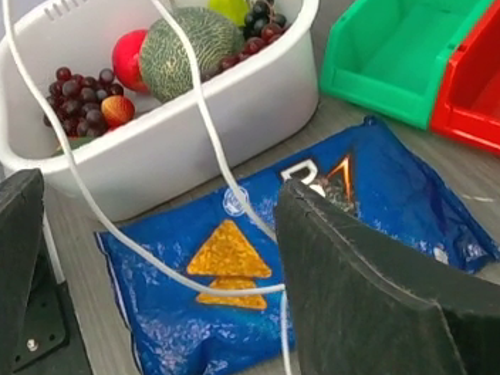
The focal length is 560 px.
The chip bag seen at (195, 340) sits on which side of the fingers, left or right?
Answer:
Going by the photo, right.
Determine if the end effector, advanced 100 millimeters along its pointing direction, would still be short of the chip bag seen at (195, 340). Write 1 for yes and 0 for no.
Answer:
0
